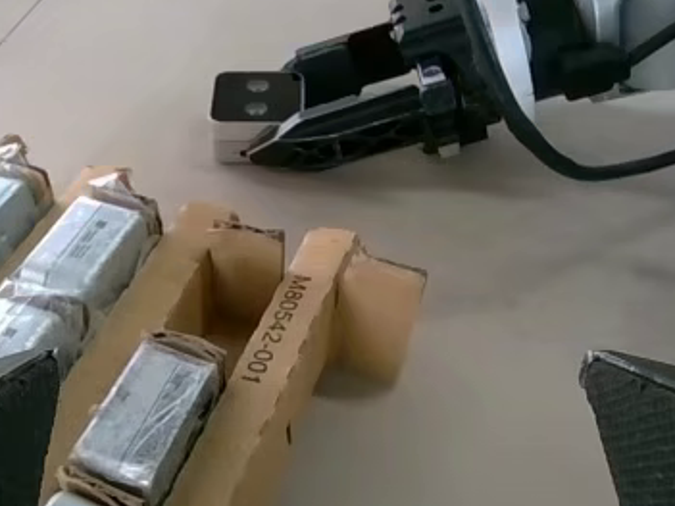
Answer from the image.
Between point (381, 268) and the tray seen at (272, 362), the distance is 46 mm.
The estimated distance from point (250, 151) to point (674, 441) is 255 mm.
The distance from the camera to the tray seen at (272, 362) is 214 mm.
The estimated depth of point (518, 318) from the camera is 277 mm.
